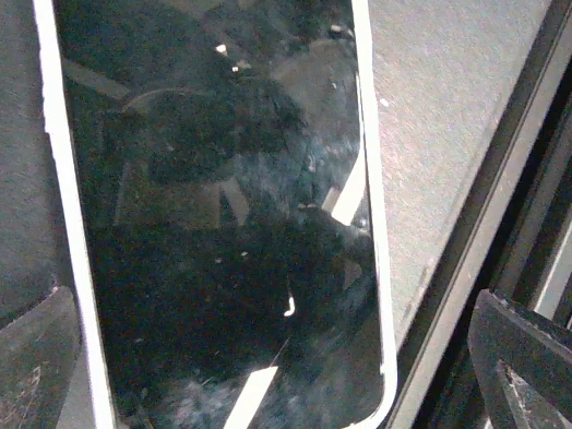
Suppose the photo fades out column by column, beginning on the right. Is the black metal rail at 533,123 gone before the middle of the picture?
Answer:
Yes
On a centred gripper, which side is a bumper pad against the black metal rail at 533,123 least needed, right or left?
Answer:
Left
